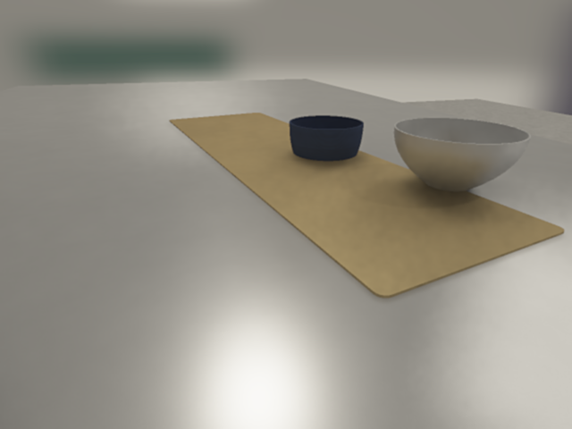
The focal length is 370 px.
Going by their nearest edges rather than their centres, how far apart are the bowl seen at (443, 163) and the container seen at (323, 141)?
Roughly 67 mm
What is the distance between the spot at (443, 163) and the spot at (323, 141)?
Roughly 170 mm
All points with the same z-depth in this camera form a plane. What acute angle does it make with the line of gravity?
Roughly 25 deg
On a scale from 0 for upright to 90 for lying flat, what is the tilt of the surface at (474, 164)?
Roughly 22 deg
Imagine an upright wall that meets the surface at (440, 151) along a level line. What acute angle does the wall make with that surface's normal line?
Roughly 79 deg
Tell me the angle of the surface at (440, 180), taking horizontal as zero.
Roughly 45 deg
